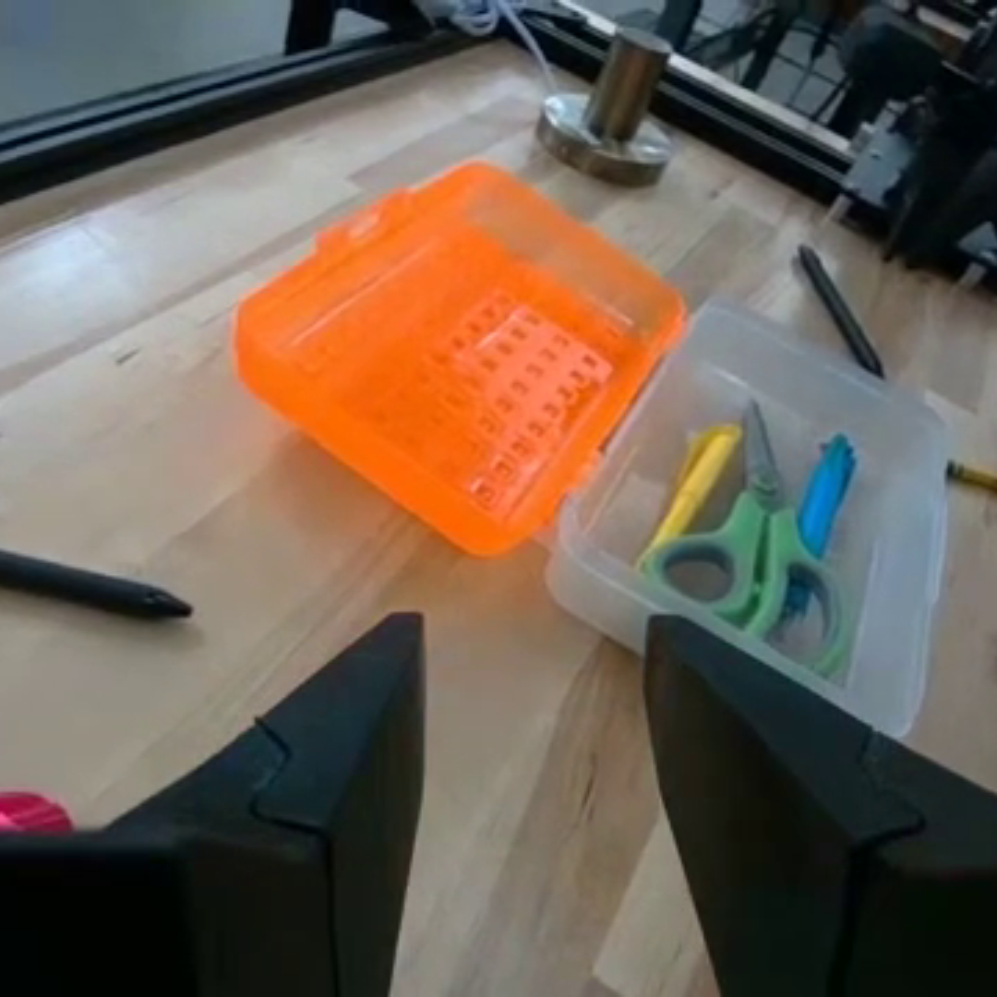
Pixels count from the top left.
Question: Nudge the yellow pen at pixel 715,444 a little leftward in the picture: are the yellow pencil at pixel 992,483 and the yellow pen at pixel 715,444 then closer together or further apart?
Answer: further apart

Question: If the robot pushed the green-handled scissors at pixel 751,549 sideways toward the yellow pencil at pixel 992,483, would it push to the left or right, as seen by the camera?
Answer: right

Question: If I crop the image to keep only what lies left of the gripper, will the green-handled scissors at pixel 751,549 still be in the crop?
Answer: no

